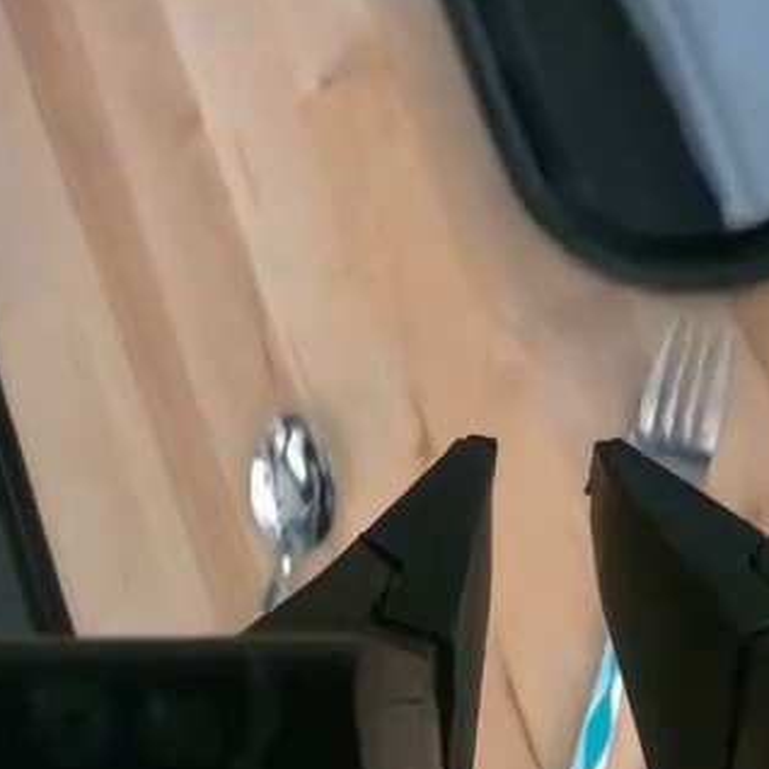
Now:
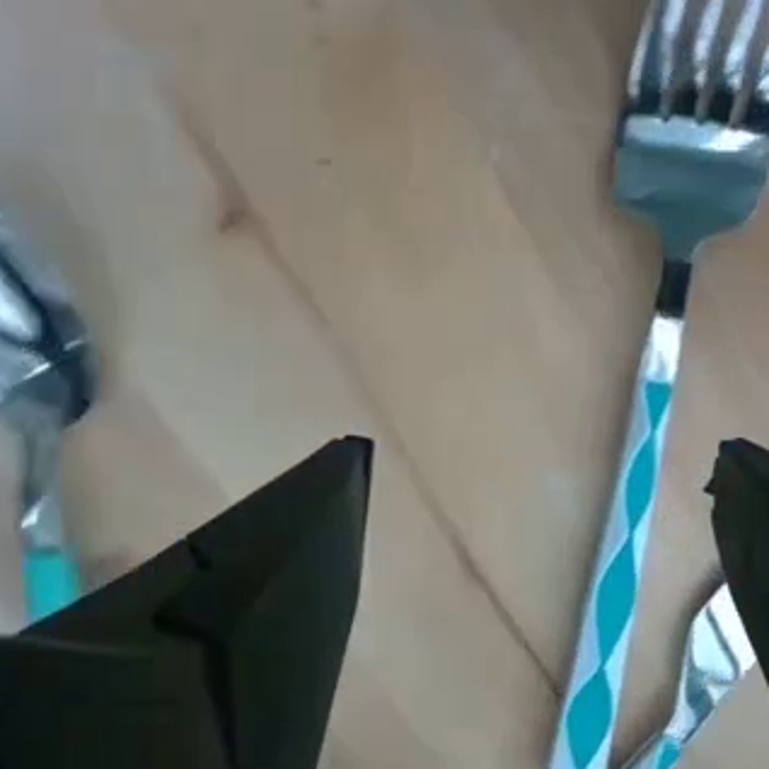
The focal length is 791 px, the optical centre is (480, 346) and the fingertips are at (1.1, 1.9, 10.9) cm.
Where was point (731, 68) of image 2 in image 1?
[684, 423]
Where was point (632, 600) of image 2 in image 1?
[607, 738]
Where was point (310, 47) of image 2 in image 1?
[482, 375]
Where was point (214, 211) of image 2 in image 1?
[414, 444]
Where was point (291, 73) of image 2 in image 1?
[470, 385]
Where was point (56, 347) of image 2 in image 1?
[319, 499]
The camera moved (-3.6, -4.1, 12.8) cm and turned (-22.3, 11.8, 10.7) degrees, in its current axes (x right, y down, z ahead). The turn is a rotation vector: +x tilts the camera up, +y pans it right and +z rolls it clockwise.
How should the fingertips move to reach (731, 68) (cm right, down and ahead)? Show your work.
In image 1: (684, 423)
Lens distortion: small
With the camera's turn undone = (684, 423) rotated by (22.3, -11.8, -10.7) degrees = (502, 86)
Disparity in x = 502 - 731 = -229 px
Pixels from centre = 502 - 480 = 22 px
Depth = (focal length * move right - pixels from centre * move ahead) / disparity = (791 * (-3.6) - 22 * 12.8) / (-229) = (-2847.6 - 281.6) / (-229) = -3129.2 / (-229) = 13.7 cm
Right of the camera = (x - centre x) * depth / focal length = (731 - 480) * 13.7 / 791 = 4.3 cm
Down from the camera = (y - centre y) * depth / focal length = (68 - 346) * 13.7 / 791 = -4.8 cm
From the fingertips = (right, down, depth) - fingertips = (4.3, -4.8, 13.7) - (1.1, 1.9, 10.9) = (3.2, -6.7, 2.8) cm
Between the fingers? no
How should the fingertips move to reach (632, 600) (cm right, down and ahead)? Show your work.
In image 1: (607, 738)
Lens distortion: small
With the camera's turn undone = (607, 738) rotated by (22.3, -11.8, -10.7) degrees = (473, 388)
Disparity in y = 388 - 600 = -212 px
Pixels from centre = 388 - 346 = 42 px
Depth = (focal length * move down - pixels from centre * move ahead) / disparity = (791 * (-4.1) - 42 * 12.8) / (-212) = (-3243.1 - 537.6) / (-212) = -3780.7 / (-212) = 17.8 cm
Right of the camera = (x - centre x) * depth / focal length = (632 - 480) * 17.8 / 791 = 3.4 cm
Down from the camera = (y - centre y) * depth / focal length = (600 - 346) * 17.8 / 791 = 5.7 cm
From the fingertips = (right, down, depth) - fingertips = (3.4, 5.7, 17.8) - (1.1, 1.9, 10.9) = (2.3, 3.8, 6.9) cm
Between the fingers? no
